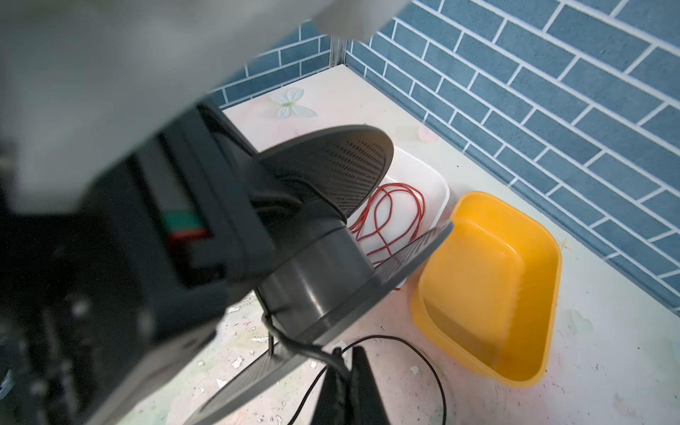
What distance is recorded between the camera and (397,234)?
1.337 ft

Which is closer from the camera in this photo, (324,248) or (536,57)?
(324,248)

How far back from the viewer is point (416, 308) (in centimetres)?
30.5

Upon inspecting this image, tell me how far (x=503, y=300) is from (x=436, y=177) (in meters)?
0.21

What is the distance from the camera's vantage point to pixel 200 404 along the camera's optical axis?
267mm

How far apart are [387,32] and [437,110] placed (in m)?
0.21

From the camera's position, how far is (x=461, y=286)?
37.7cm

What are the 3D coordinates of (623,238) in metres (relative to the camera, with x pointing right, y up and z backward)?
(0.510, -0.027, -0.437)

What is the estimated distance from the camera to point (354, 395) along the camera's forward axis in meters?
0.07

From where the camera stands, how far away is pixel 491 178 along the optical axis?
0.51 meters

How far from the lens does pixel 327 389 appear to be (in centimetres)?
7.1

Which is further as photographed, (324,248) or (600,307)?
(600,307)

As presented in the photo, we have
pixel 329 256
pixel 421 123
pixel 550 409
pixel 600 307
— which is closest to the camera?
pixel 329 256

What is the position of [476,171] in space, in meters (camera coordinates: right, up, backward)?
(0.282, 0.104, -0.518)

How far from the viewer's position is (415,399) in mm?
297

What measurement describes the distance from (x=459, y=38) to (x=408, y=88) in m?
0.15

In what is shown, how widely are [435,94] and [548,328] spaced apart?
0.48 meters
